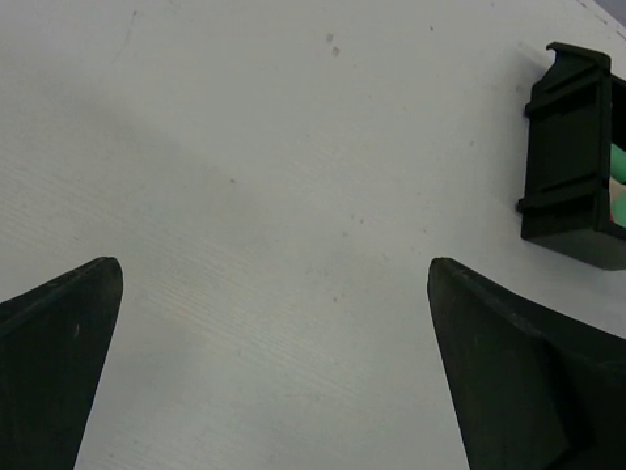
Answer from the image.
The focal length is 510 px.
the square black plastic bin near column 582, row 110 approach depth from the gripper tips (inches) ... 9.3
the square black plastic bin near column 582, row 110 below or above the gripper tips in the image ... above
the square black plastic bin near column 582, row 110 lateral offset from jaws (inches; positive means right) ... +9.0
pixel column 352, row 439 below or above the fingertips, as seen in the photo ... below
